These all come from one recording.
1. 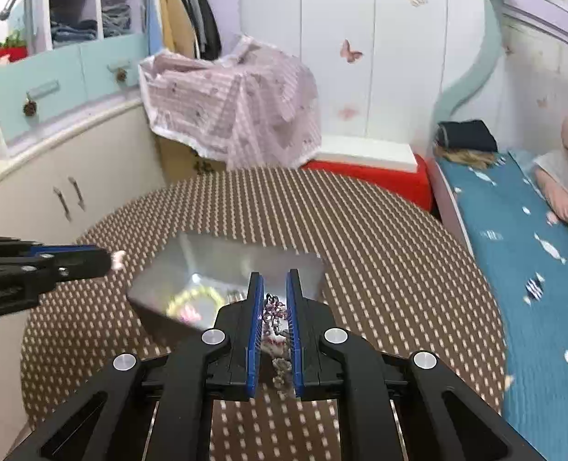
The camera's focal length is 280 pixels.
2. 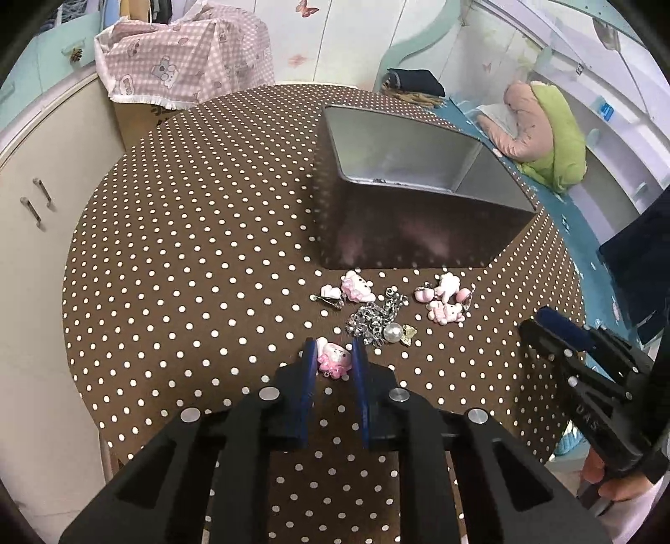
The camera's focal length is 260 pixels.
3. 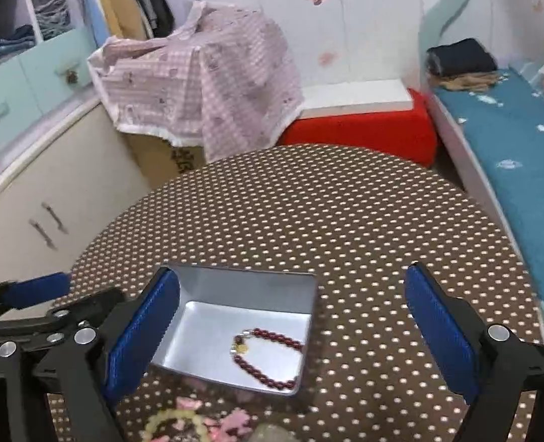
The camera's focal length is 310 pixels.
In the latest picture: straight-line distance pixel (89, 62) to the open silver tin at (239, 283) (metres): 1.070
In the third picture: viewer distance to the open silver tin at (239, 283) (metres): 0.261
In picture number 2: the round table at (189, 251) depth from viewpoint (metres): 0.152
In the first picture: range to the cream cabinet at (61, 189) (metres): 0.695
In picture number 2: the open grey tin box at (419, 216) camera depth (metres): 0.130
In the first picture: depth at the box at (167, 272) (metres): 0.255
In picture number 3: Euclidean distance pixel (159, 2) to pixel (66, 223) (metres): 1.097
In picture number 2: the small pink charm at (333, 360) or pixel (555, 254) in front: small pink charm at (333, 360)
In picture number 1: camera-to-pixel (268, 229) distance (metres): 0.380
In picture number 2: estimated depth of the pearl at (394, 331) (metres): 0.140
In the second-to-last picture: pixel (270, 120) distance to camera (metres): 0.258
